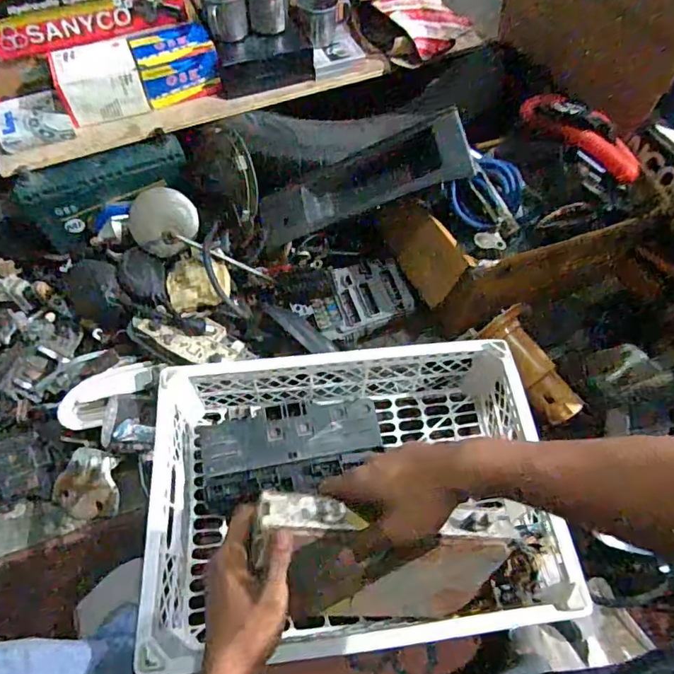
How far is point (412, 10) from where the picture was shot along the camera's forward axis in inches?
31.12

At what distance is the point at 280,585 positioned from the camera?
15.76 inches

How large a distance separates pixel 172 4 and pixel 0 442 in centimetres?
67.0

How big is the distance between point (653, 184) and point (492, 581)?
61.5 centimetres

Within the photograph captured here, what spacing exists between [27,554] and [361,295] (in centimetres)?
57.5

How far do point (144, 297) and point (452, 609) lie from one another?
0.55 m

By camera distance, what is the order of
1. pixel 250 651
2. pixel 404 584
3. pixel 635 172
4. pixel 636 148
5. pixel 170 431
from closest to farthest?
pixel 250 651
pixel 404 584
pixel 170 431
pixel 635 172
pixel 636 148

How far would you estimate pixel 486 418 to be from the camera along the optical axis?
71.5 centimetres

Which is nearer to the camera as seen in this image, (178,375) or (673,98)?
(178,375)

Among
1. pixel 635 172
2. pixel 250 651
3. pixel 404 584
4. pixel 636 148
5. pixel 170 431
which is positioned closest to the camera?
pixel 250 651

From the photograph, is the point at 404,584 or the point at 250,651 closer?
the point at 250,651

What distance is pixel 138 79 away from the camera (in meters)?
0.69

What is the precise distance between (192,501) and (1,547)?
270mm

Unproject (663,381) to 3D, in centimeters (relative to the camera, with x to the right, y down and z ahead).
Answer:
(43.8, 6.0, 68.0)

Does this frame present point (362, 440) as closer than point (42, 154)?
Yes

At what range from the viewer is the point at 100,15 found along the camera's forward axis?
673 mm

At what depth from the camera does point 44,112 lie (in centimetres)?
71.4

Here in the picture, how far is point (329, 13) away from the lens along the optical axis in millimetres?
778

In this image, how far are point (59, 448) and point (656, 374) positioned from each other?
818mm

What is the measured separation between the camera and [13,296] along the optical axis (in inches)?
30.70

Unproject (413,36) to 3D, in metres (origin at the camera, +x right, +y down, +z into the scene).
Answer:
(0.118, -0.466, 0.779)

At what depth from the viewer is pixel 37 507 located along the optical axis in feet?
2.19

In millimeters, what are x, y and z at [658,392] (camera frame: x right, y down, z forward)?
(434, 74, 683)
